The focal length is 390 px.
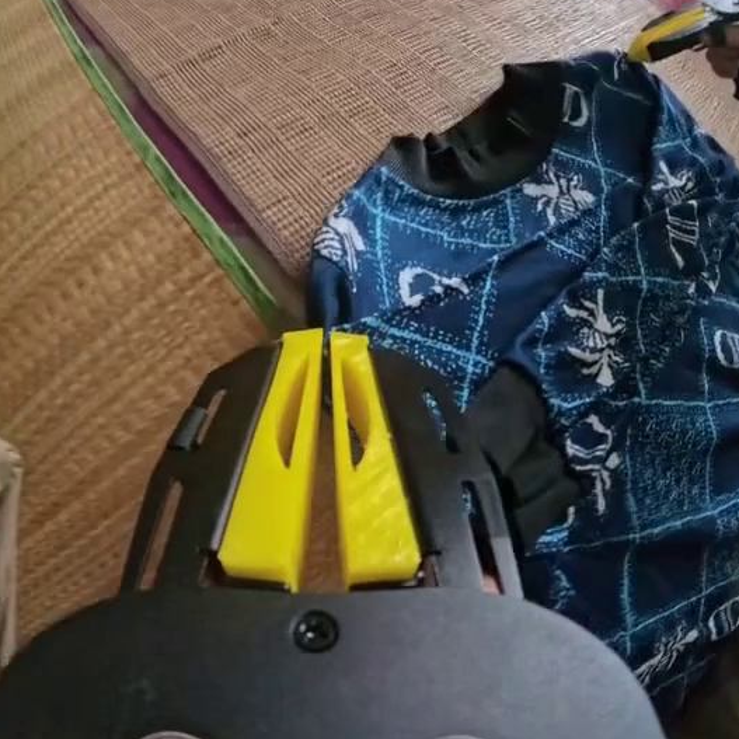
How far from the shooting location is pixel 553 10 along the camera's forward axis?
423 mm

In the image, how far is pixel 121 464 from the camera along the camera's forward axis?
292mm

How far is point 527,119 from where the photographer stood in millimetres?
372

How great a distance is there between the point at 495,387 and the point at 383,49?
405 mm

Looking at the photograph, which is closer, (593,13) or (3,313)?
(3,313)

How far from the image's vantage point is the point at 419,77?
1.232 feet

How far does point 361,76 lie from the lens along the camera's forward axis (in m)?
0.367

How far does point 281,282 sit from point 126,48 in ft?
1.349

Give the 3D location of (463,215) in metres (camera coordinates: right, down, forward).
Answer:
(0.089, -0.140, 0.345)

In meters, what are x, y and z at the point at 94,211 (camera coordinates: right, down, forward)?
(-0.272, -0.153, 0.312)

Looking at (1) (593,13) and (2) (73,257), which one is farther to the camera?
(1) (593,13)

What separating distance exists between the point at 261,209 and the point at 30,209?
0.271 m

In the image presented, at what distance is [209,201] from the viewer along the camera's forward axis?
32.5 centimetres

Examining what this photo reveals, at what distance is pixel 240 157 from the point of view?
335mm

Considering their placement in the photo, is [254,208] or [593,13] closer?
[254,208]

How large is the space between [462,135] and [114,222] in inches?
14.34

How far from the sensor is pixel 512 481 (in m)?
0.305

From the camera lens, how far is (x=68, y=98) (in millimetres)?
321

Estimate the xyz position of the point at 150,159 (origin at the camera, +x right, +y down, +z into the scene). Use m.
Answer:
(-0.219, -0.210, 0.324)

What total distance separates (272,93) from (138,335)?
29.2cm

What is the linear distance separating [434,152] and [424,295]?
0.155 m
